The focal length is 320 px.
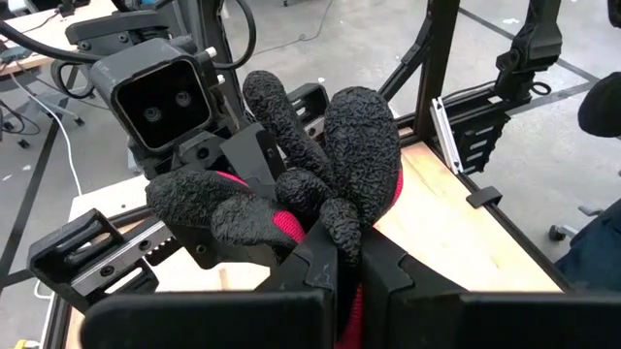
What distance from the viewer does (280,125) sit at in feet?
0.369

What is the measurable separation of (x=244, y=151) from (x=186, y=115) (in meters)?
0.044

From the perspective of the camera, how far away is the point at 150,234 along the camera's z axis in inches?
6.69

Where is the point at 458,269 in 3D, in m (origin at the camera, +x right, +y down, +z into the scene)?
(0.226, 0.144, 0.487)

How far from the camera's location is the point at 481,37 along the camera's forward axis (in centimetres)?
262.9

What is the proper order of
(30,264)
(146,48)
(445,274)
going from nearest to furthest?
(30,264), (146,48), (445,274)

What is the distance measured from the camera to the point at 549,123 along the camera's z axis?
182.0cm

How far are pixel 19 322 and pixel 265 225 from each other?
1.956m

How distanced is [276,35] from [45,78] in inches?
78.17

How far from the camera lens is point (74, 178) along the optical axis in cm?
200.4

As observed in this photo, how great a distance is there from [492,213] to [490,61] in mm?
2308

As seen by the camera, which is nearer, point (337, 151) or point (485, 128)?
point (337, 151)

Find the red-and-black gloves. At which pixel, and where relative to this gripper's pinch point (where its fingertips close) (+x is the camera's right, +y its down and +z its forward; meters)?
(310, 184), offset (-0.011, -0.017, -0.005)

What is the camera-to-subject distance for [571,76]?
2.094 m

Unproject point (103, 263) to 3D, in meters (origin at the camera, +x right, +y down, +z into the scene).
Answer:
(-0.106, 0.043, 0.157)

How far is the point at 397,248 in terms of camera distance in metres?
0.077

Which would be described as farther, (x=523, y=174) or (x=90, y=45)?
(x=523, y=174)

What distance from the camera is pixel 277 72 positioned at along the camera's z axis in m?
2.632
